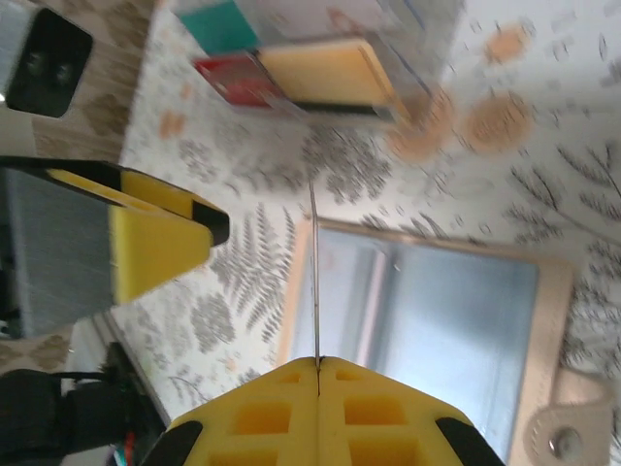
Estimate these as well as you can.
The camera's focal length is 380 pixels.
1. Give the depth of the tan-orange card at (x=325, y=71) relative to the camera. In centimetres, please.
approximately 20.3 cm
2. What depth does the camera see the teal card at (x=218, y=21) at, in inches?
approximately 10.0 in
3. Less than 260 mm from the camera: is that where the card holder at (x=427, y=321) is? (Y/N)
Y
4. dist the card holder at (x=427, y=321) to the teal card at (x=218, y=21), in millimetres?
approximately 231 mm
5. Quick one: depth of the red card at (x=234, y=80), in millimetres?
approximately 278 mm
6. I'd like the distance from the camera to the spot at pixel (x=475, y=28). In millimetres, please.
approximately 187 mm
